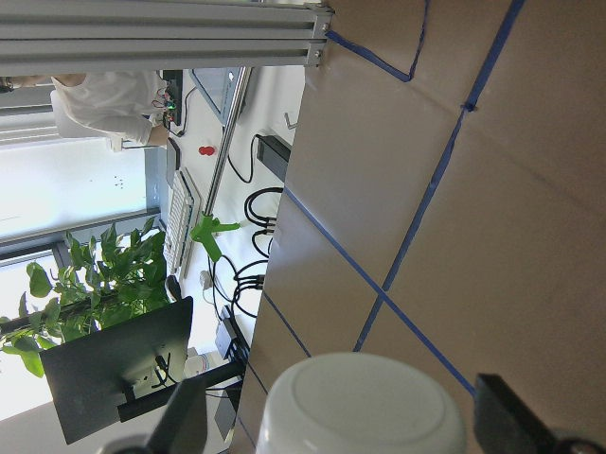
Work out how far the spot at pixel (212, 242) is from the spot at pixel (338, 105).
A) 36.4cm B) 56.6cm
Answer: B)
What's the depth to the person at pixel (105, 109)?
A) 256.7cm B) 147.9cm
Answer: B)
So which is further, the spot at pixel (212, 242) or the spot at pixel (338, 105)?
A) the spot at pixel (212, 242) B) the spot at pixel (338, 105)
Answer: A)
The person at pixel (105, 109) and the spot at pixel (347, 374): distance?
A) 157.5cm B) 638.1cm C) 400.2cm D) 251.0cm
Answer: A)
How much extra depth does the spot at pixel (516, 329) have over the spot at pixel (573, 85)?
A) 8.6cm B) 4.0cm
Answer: A)
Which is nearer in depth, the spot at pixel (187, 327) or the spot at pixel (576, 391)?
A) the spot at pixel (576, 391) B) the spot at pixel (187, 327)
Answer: A)
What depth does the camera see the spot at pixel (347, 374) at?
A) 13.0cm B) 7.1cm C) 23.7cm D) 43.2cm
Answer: A)
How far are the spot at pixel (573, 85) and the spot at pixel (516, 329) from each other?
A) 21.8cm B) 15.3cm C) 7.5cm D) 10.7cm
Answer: A)
